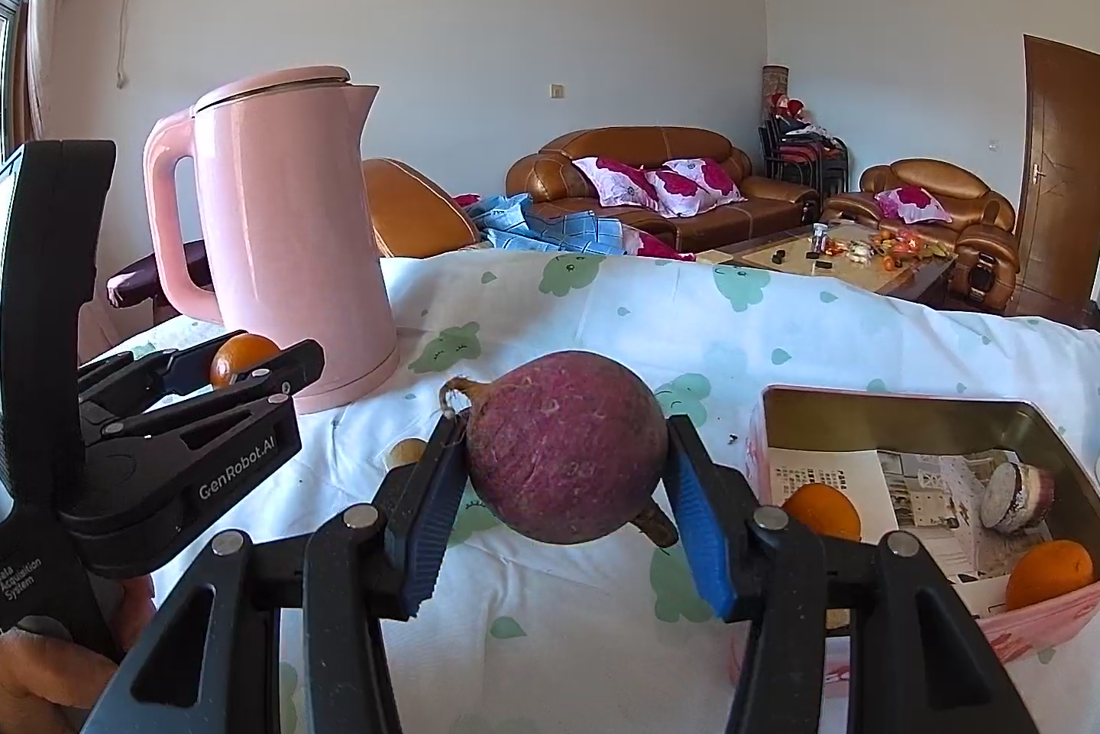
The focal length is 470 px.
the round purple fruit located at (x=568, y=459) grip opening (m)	0.046
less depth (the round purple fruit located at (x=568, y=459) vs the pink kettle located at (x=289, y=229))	round purple fruit
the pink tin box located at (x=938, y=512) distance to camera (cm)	17.4
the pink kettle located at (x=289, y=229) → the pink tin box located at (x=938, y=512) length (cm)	41.9
